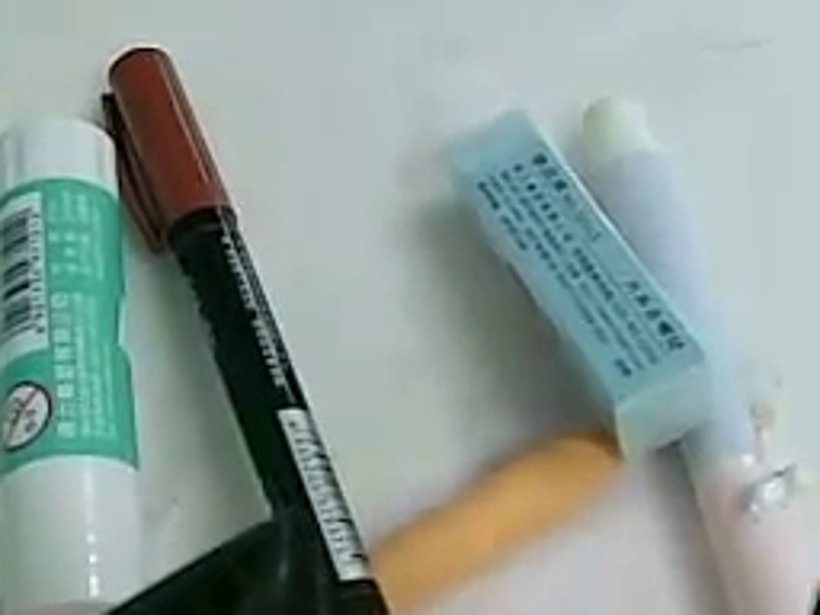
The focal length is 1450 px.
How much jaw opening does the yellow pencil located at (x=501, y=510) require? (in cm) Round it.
1
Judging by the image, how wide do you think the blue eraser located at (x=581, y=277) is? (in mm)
15
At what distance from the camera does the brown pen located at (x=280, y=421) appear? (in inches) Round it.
8
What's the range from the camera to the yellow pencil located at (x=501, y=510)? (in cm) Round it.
20
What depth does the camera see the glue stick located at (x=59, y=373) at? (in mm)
195
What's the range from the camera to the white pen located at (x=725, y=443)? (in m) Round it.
0.20
